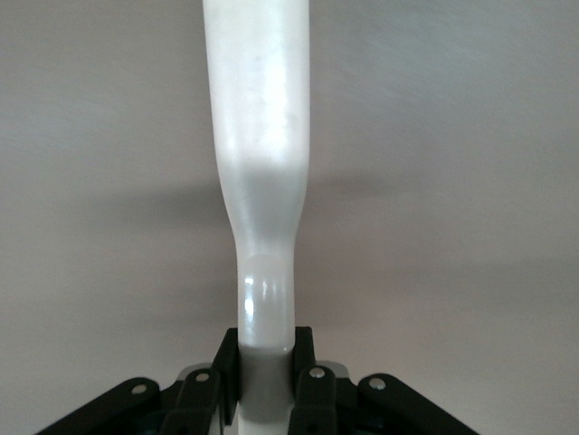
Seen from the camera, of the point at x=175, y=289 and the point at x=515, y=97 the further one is the point at x=175, y=289.
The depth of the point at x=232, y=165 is fourteen centimetres.
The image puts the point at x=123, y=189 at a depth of twenty-four centimetres.
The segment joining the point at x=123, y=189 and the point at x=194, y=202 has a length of five centimetres.
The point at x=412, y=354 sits twenty-five centimetres from the camera.
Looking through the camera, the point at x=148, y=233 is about twenty-five centimetres away.
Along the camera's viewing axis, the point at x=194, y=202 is twenty-four centimetres out.
